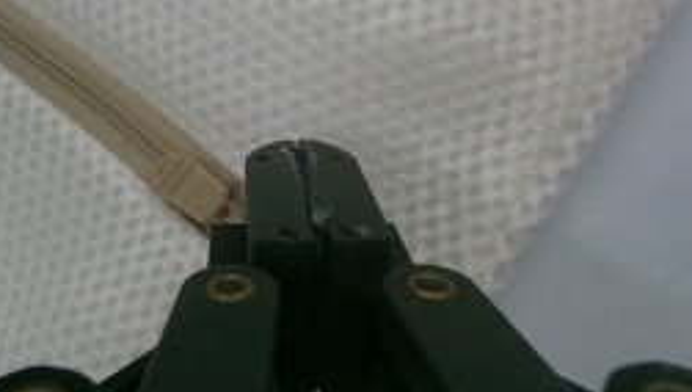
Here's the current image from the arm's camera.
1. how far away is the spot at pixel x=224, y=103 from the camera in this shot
4.4 inches.
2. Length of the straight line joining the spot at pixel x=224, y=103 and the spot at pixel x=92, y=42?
1.4 inches.
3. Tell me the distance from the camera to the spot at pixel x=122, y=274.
4.2 inches.
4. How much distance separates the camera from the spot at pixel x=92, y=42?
4.7 inches.
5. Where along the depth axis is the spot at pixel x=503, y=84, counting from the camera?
4.1 inches.
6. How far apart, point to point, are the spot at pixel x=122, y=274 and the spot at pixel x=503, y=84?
2.9 inches.
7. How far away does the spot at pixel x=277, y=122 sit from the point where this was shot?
4.3 inches.
